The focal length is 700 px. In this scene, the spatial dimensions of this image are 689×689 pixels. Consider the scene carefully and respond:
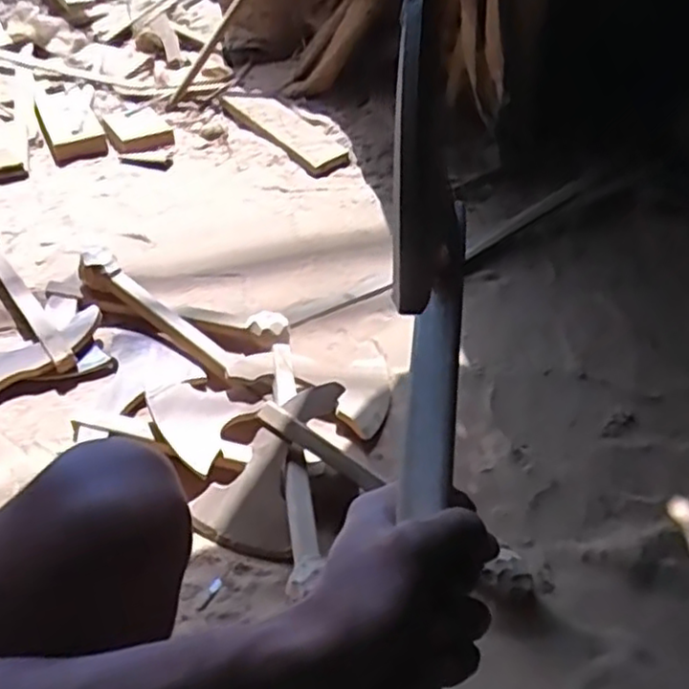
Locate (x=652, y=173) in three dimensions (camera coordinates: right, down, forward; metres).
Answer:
(0.601, -0.335, 1.407)

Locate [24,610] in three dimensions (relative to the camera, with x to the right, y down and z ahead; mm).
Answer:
(-178, 148, 379)

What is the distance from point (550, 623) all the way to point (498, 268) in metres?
0.590

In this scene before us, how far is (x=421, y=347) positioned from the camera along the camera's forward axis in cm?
37.8

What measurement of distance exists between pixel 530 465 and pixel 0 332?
2.554 ft

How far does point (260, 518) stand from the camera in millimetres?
848

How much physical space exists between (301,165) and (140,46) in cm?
54.2

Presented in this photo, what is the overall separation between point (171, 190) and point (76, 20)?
2.021 ft

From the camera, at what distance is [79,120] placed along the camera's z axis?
54.12 inches

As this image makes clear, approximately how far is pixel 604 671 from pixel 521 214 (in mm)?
763

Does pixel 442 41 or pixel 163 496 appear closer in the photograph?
pixel 163 496

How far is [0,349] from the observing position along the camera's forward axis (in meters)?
0.959

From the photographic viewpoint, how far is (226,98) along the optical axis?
1.409m

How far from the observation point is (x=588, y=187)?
135.0cm

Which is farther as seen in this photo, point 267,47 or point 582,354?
point 267,47

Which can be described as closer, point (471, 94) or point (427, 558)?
point (427, 558)

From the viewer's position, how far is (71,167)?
1265 millimetres

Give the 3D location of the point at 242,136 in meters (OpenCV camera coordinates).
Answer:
(-0.199, -0.406, 1.356)

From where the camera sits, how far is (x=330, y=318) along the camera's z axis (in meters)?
1.100

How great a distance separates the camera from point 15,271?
3.474ft

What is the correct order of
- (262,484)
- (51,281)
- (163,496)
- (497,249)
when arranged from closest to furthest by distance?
(163,496) → (262,484) → (51,281) → (497,249)

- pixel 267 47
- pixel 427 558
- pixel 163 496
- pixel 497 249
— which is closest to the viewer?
pixel 427 558

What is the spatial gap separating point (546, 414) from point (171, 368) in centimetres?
54.2
